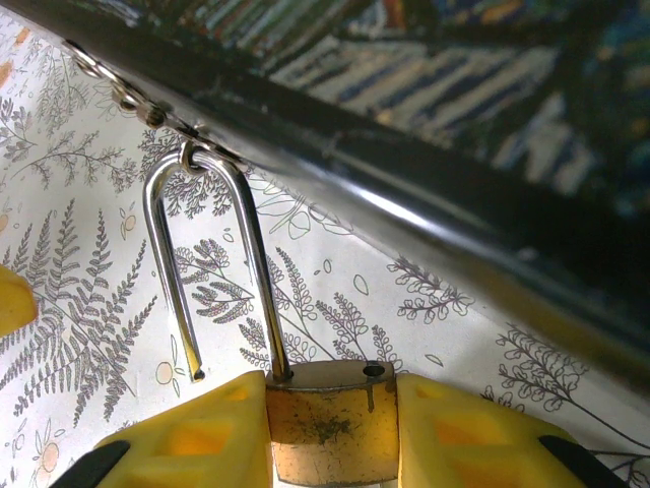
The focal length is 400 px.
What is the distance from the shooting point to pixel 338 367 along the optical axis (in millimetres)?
99

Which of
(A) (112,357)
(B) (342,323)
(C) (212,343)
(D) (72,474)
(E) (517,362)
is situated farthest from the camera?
(A) (112,357)

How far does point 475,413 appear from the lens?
7.1cm

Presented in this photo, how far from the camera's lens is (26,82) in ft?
0.954

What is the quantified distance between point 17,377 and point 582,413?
22.7 centimetres

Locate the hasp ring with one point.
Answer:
[188, 153]

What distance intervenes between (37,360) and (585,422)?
0.704 ft

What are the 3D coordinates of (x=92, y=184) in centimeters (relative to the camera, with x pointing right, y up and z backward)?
(-12.2, 3.1, -20.5)

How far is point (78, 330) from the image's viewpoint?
17.4 cm

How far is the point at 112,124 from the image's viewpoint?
0.213 metres

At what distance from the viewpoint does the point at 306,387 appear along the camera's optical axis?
83 mm

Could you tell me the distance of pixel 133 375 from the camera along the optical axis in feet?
0.492

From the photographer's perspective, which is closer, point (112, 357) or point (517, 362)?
point (517, 362)

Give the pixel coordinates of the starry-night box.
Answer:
(457, 132)

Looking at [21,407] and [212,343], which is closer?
[212,343]

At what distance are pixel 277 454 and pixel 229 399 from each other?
1.9 cm

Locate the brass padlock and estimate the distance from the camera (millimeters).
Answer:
(330, 427), 82 millimeters

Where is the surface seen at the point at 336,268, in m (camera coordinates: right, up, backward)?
(0.003, -0.008, -0.123)

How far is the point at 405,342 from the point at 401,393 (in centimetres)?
2.8

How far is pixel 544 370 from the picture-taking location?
0.295 ft
